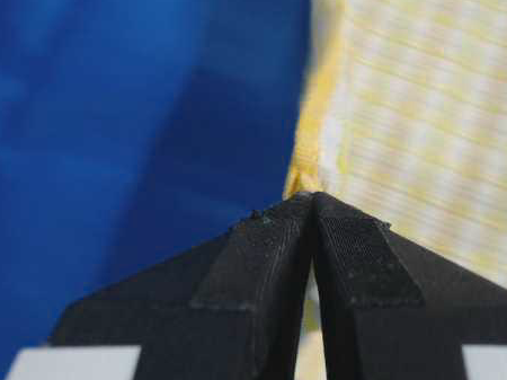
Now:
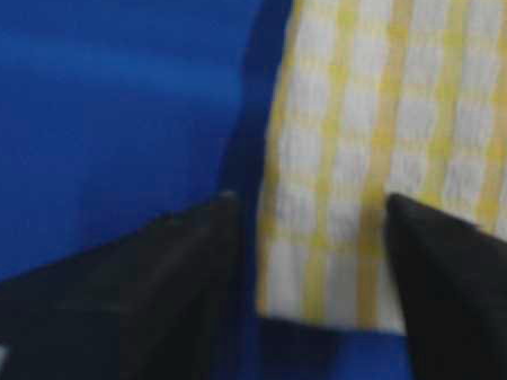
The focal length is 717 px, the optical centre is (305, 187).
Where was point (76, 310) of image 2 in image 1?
on the gripper
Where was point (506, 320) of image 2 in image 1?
on the gripper
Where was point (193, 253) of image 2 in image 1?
on the gripper
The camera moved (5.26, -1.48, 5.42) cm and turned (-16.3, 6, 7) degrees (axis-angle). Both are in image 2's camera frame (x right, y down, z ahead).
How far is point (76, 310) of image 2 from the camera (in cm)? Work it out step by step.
In image 1: it moves with the camera, so can't triangulate
Depth ≈ 10.3 cm
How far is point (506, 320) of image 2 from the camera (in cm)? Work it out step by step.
In image 1: it moves with the camera, so can't triangulate
Depth ≈ 10.7 cm
